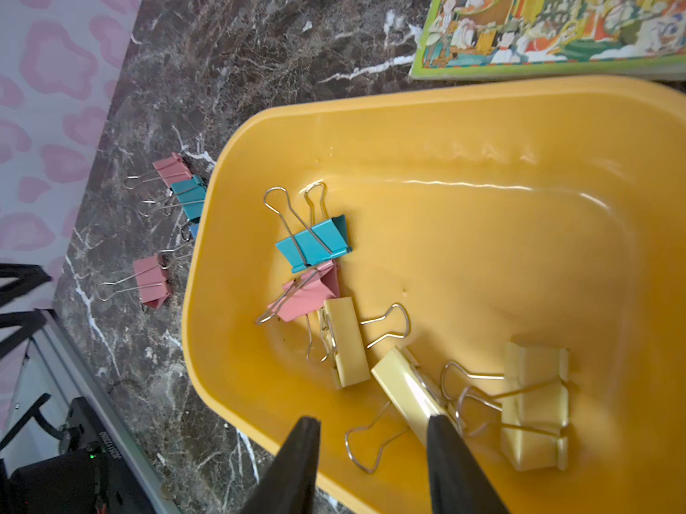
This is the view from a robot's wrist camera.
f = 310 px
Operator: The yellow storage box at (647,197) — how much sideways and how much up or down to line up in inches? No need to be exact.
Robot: right 4 and up 2
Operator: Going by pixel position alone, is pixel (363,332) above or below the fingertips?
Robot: Above
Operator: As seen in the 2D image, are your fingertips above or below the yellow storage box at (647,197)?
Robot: Below
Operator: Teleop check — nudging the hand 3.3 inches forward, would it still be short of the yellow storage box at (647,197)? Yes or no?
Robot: No
